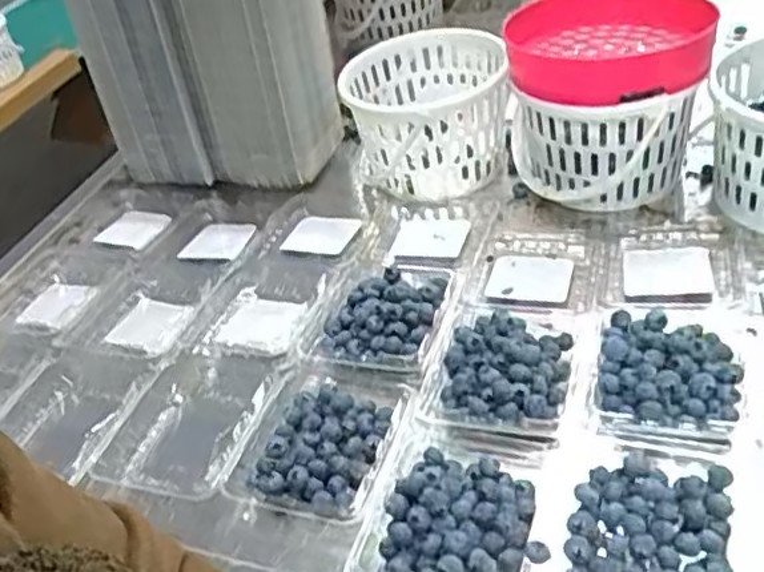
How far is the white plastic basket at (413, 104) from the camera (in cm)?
82.4
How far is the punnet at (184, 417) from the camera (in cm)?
62.0
